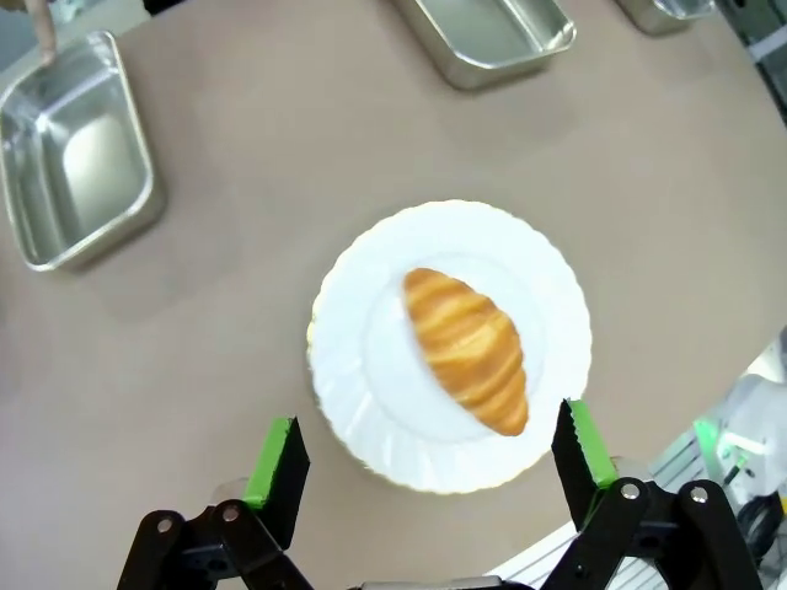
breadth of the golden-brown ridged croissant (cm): 6.5
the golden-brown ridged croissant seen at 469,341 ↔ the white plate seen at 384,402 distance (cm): 8.0
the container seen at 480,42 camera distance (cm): 35.7
